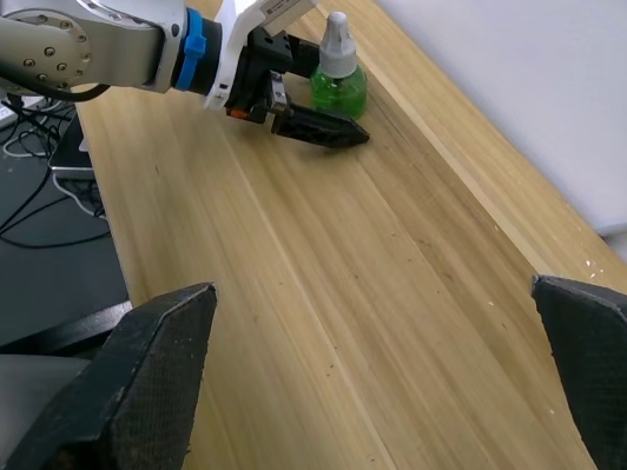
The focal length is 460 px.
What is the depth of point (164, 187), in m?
0.342
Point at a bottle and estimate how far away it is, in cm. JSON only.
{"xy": [338, 81], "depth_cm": 32.8}
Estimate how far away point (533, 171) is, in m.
0.348
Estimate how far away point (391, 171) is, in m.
0.349
